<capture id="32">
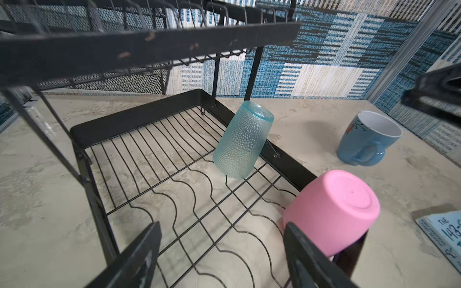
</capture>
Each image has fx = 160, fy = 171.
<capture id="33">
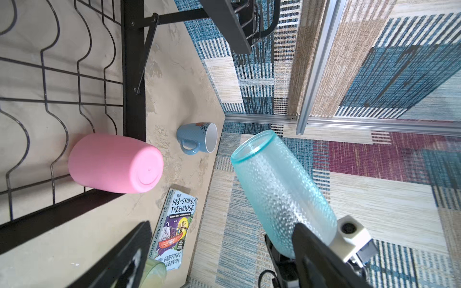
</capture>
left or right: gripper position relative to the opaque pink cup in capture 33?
right
